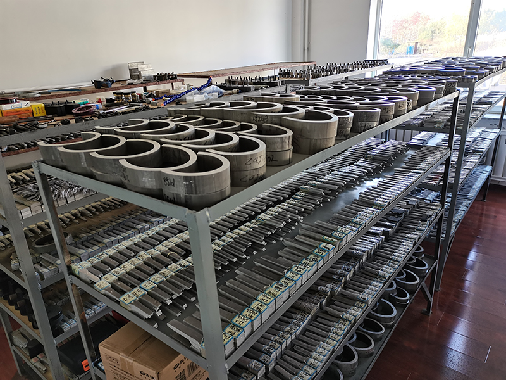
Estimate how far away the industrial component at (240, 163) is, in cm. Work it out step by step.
Opposite edges: (205, 150), (266, 150)
Real span ~ 15.3 cm
Apparent span = 266 - 205 = 61 px
Focal length ~ 380 px
Depth = focal length * real span / apparent span = 380 * 15.3 / 61 = 95.3 cm
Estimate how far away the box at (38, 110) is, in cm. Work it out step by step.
Opposite edges: (30, 106), (44, 106)
Real span ~ 7.0 cm
Apparent span = 44 - 30 = 14 px
Depth = focal length * real span / apparent span = 380 * 7.0 / 14 = 190.0 cm
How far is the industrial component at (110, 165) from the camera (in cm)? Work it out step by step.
Opposite edges: (91, 170), (160, 146)
Real span ~ 19.4 cm
Apparent span = sqrt((160 - 91)**2 + (170 - 146)**2) = 73 px
Depth = focal length * real span / apparent span = 380 * 19.4 / 73 = 101.0 cm
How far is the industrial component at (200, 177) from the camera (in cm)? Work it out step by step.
Opposite edges: (161, 181), (230, 181)
Real span ~ 15.1 cm
Apparent span = 230 - 161 = 69 px
Depth = focal length * real span / apparent span = 380 * 15.1 / 69 = 83.2 cm
